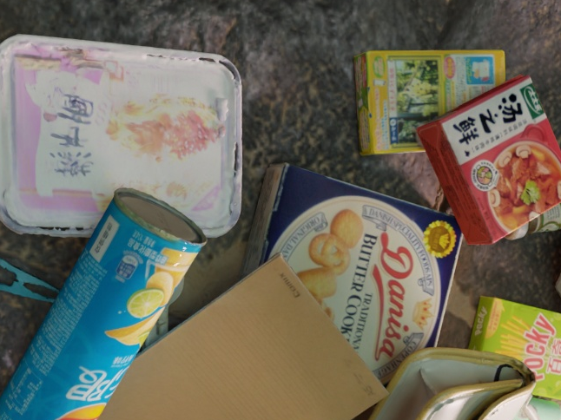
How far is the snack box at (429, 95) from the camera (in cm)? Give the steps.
Edge pixels: (354, 78), (506, 78)
Actual size: about 13.5 cm
Size in pixels = 506 - 354 = 152 px
Focal length: about 800 px
Depth = focal length * actual size / size in pixels = 800 * 13.5 / 152 = 71.1 cm
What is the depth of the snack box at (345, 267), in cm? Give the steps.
Edge pixels: (246, 245), (446, 308)
Actual size: about 18.0 cm
Size in pixels = sqrt((446 - 246)^2 + (308 - 245)^2) = 210 px
Depth = focal length * actual size / size in pixels = 800 * 18.0 / 210 = 68.6 cm
